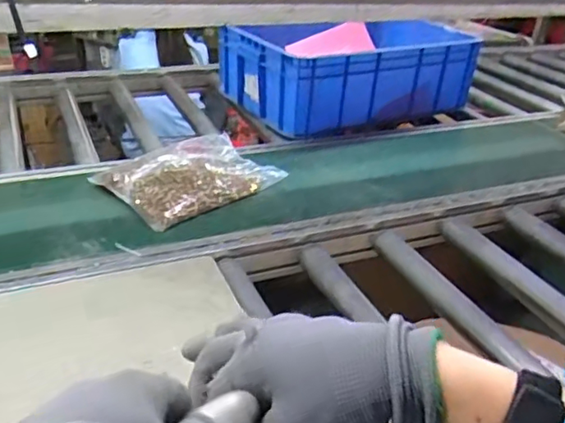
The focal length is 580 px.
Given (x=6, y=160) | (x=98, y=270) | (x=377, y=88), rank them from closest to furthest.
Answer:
(x=98, y=270)
(x=6, y=160)
(x=377, y=88)

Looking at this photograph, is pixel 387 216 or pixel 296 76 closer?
pixel 387 216

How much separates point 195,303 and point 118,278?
12.8 centimetres

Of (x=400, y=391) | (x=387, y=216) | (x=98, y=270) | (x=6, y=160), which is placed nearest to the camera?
(x=400, y=391)

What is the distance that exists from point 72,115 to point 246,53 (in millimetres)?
455

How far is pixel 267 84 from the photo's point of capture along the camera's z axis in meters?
1.362

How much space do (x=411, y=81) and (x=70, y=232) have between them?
923 mm

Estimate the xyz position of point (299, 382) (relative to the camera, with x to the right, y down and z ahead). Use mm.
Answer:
(9, 90, 303)

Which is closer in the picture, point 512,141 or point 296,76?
point 296,76

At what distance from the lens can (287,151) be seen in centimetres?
127.0

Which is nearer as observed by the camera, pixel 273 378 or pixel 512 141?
pixel 273 378

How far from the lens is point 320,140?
1.369 metres

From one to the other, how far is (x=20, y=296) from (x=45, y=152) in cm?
170.7

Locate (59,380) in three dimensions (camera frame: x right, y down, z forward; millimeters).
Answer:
(-256, 195, 663)

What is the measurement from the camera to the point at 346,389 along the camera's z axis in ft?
0.952

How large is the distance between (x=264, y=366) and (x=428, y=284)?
0.658m

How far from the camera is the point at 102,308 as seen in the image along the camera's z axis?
2.555 ft

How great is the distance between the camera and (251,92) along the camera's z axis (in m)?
1.436

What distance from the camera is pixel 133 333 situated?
0.746 meters

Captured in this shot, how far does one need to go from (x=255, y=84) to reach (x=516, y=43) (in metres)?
1.365

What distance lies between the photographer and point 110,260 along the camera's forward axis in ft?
2.880

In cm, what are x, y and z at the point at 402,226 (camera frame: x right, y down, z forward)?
(22.6, 2.9, 108.5)

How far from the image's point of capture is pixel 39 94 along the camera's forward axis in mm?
1570
